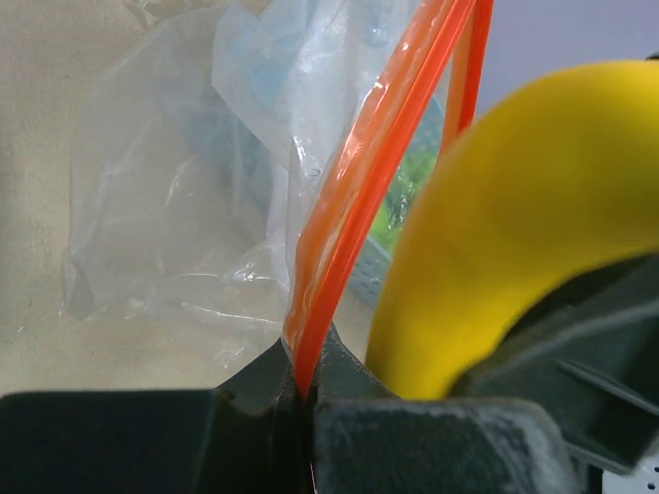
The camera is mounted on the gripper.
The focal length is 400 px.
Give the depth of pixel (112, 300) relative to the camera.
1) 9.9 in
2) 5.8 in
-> 1) 9.9 in
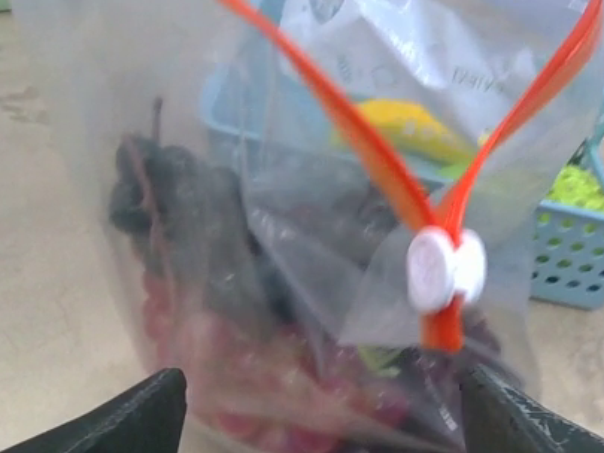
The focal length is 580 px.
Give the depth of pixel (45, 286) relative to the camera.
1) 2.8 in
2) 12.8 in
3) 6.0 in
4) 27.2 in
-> 2) 12.8 in
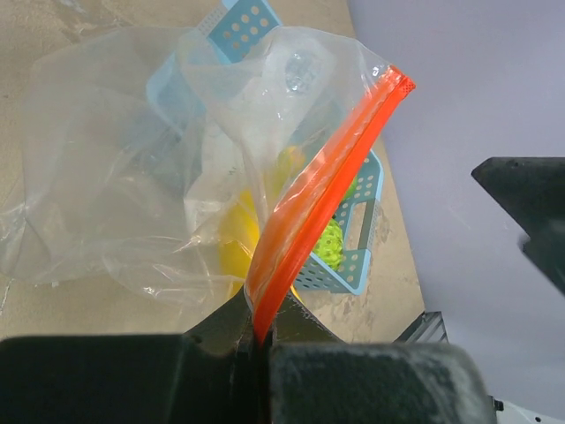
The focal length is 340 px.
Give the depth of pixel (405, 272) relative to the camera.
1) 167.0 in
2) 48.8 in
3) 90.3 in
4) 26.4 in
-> 4) 26.4 in
